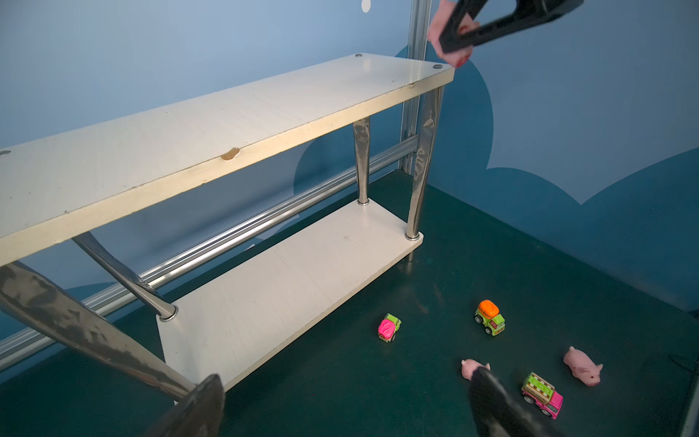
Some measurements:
Which way should I jog the tool to line it up with the top board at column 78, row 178, left or right? Answer: Left.
Question for the scene: gripper goes 5.4 centimeters ahead in its facing direction — is the top board still beyond it? Answer: Yep.
